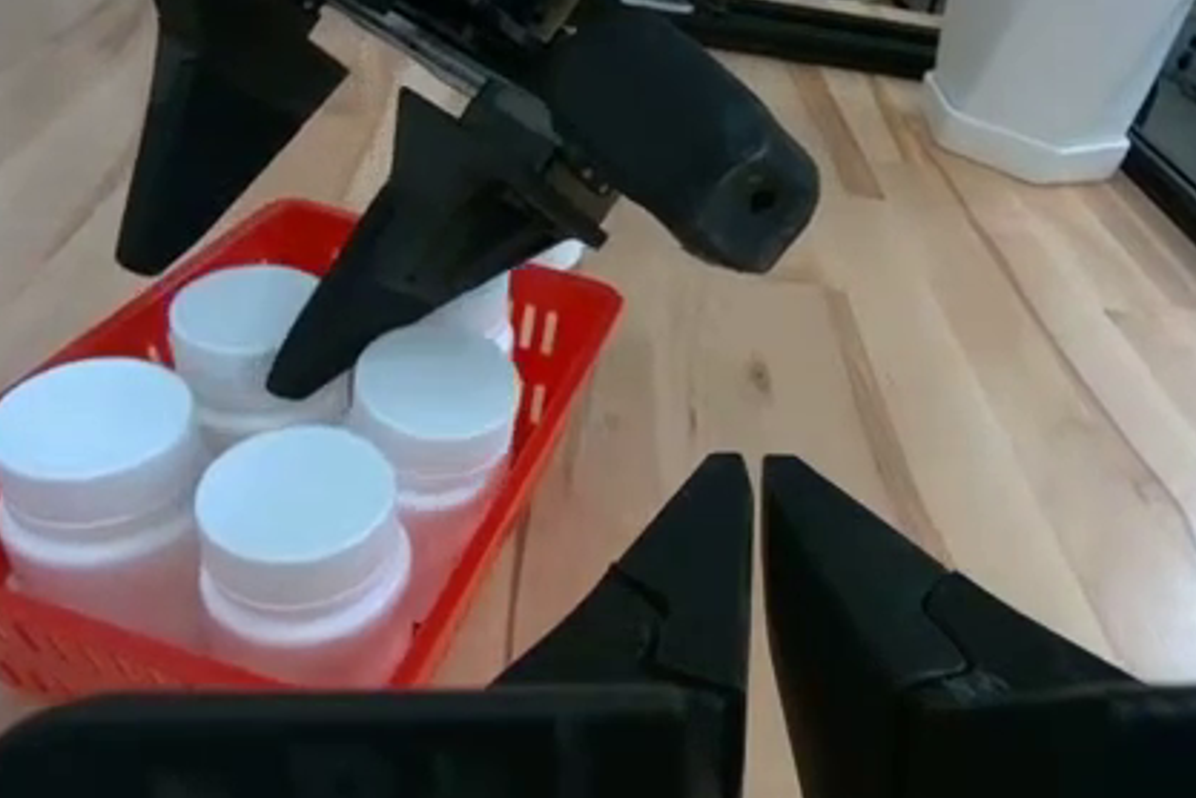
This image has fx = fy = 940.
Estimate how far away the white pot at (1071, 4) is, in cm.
53.2
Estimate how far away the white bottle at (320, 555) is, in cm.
16.6
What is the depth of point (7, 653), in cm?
18.5
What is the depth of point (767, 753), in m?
0.23
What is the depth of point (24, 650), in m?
0.18
